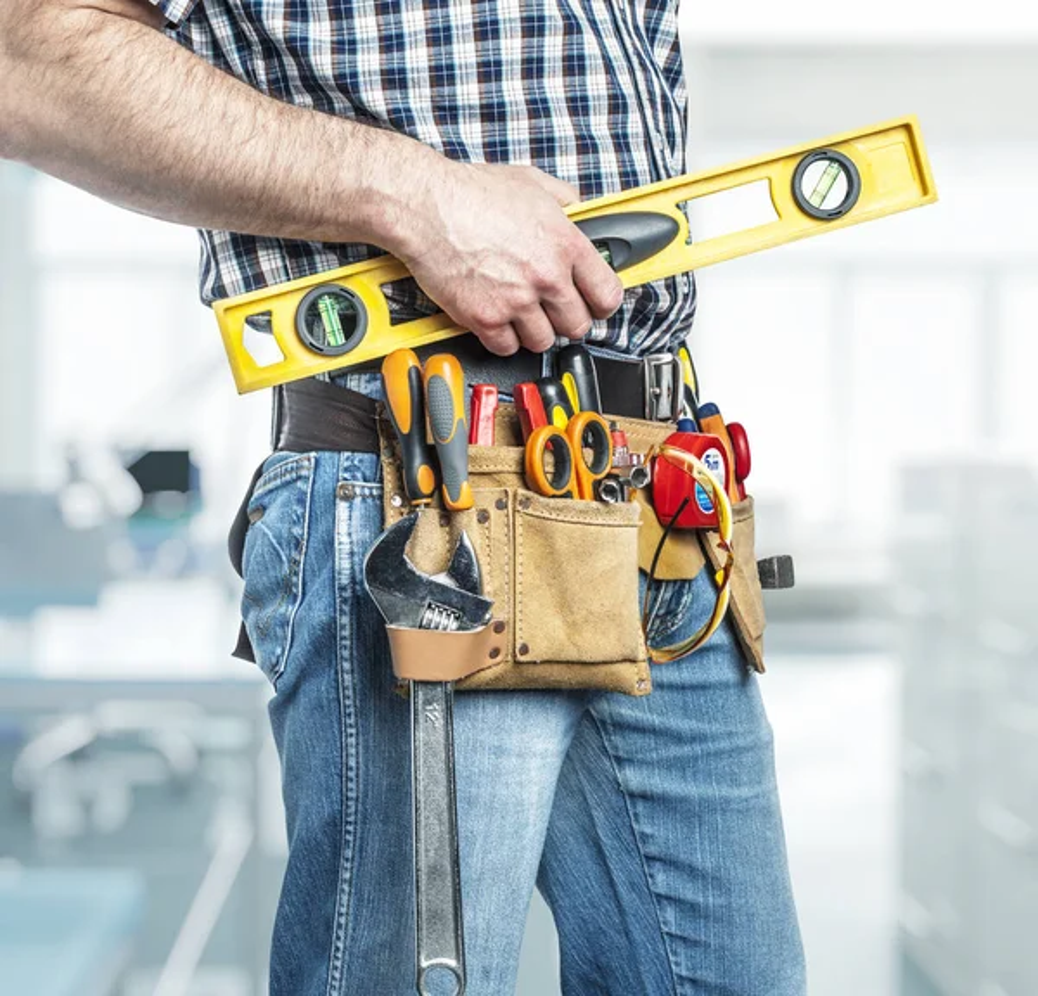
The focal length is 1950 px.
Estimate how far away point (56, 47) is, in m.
1.36
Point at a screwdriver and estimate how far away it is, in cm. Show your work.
Pixel: (410, 422)
Edge pixels: (398, 350), (422, 504)
Span in pixels = sqrt((422 - 398)^2 + (504 - 350)^2) = 156 px
Actual span: about 11.2 cm
Distance = focal length * actual span / span in pixels = 1950 * 11.2 / 156 = 140.0 cm
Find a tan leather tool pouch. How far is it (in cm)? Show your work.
Pixel: (549, 574)
Edge pixels: (386, 526), (760, 612)
Span in pixels = sqrt((760 - 386)^2 + (612 - 526)^2) = 384 px
Actual span: about 28.6 cm
Distance = focal length * actual span / span in pixels = 1950 * 28.6 / 384 = 145.2 cm
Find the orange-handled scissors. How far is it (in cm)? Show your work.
Pixel: (570, 457)
Edge pixels: (530, 486), (608, 427)
Span in pixels = sqrt((608 - 530)^2 + (486 - 427)^2) = 98 px
Actual span: about 7.4 cm
Distance = focal length * actual span / span in pixels = 1950 * 7.4 / 98 = 147.2 cm
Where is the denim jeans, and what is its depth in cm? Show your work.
Pixel: (523, 780)
Edge pixels: (248, 630), (803, 967)
Span in pixels = sqrt((803 - 248)^2 + (967 - 630)^2) = 649 px
Actual span: about 49.1 cm
Distance = focal length * actual span / span in pixels = 1950 * 49.1 / 649 = 147.5 cm
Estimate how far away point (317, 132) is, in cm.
139.2
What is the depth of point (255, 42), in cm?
146.7
